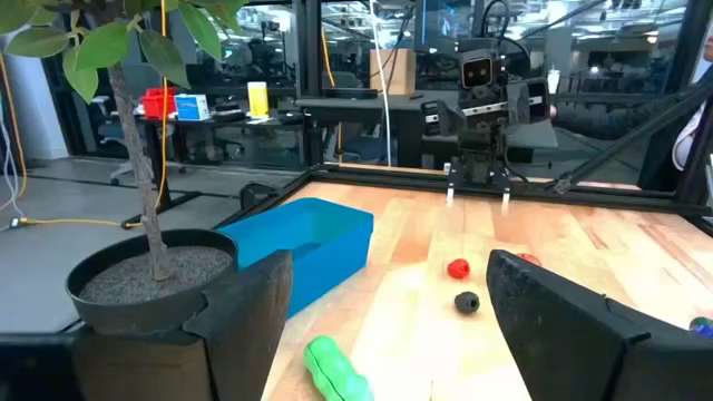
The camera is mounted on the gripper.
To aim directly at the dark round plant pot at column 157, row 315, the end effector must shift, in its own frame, down.
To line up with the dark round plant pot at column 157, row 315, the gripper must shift left.
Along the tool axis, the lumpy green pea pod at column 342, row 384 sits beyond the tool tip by 0.103 m.
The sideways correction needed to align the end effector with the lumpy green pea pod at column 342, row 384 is 0.023 m to the left.
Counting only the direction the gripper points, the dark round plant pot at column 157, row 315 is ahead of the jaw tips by 0.104 m.
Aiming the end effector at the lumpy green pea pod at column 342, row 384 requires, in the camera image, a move down.
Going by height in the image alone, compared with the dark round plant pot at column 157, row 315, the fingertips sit higher.
